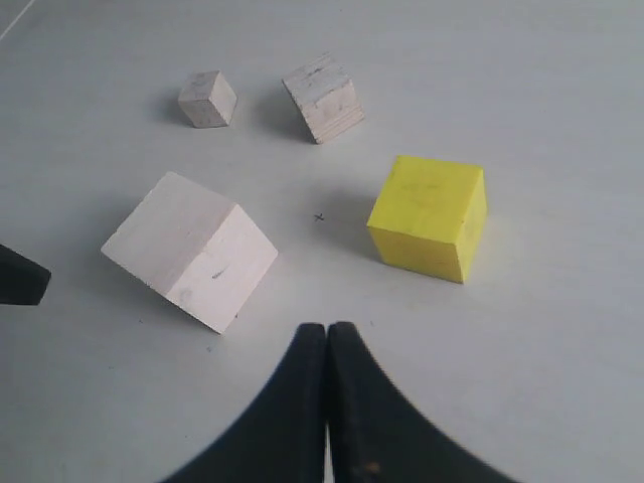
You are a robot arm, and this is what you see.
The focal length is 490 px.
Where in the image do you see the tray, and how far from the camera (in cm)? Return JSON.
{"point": null, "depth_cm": null}
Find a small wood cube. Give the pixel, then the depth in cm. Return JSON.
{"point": [322, 98], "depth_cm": 42.1}
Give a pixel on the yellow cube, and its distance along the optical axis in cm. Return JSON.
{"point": [432, 215], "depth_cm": 31.5}
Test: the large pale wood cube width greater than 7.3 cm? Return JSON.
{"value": true}
